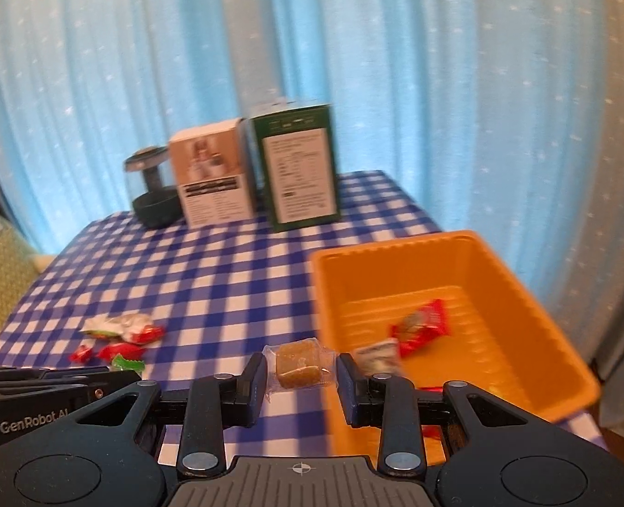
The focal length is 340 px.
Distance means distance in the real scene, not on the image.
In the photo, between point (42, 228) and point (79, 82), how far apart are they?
0.737m

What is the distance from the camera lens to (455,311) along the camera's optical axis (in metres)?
0.381

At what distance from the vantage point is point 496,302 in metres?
0.338

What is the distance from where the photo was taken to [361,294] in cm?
41.7

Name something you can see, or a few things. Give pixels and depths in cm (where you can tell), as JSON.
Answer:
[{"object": "clear-wrapped tan cube snack", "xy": [300, 364]}, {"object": "orange bin", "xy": [553, 331], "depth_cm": 24.9}]

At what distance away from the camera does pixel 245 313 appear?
428mm

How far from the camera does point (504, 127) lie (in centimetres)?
72.0

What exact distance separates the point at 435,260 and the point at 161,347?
0.355 meters

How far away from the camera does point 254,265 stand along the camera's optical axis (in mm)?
514

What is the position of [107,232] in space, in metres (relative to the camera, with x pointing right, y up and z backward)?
(-0.485, 0.057, -0.725)

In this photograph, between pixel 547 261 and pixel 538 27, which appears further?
pixel 547 261

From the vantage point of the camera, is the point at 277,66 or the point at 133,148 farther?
the point at 133,148

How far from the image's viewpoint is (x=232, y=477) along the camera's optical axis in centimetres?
5.0

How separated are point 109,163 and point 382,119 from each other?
85.5cm

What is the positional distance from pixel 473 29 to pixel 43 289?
3.575 ft

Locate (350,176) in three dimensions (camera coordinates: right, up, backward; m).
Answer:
(0.090, 0.181, -0.798)

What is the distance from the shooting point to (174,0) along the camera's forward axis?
2.189 feet

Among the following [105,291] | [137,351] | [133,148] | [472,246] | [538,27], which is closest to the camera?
[137,351]
